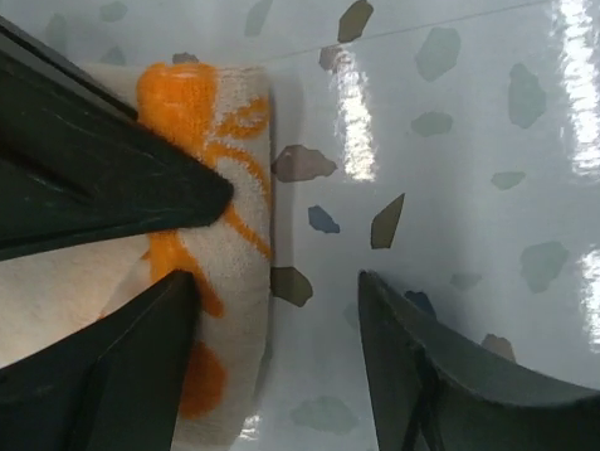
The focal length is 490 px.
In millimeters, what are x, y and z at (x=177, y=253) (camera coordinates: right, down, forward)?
(-35, 8, 143)

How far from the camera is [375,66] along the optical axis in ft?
0.471

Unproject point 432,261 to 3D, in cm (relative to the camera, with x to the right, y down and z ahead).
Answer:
(3.9, 1.1, 14.6)

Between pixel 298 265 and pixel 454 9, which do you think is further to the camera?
pixel 298 265

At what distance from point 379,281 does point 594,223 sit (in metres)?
0.060

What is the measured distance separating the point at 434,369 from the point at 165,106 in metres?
0.100

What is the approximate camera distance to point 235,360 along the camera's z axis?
149mm

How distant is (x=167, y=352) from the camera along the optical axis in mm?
120

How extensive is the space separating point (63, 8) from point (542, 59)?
16.3 cm

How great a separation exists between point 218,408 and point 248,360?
0.016 m

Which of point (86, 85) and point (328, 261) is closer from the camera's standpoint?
point (86, 85)

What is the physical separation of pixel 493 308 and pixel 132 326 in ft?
0.326

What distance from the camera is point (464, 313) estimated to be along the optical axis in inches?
5.71

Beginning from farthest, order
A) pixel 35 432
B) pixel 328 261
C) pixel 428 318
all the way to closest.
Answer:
pixel 328 261 → pixel 428 318 → pixel 35 432

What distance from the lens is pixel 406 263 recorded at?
14.8 centimetres

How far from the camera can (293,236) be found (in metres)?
0.158

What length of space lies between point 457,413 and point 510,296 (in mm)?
86

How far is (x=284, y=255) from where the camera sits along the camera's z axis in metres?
0.160

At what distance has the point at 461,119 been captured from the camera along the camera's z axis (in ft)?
0.453

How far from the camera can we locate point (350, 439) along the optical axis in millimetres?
161

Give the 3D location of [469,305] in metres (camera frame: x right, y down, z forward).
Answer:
(0.050, 0.023, 0.144)

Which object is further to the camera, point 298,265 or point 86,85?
point 298,265

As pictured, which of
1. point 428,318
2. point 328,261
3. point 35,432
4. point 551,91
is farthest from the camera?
point 328,261
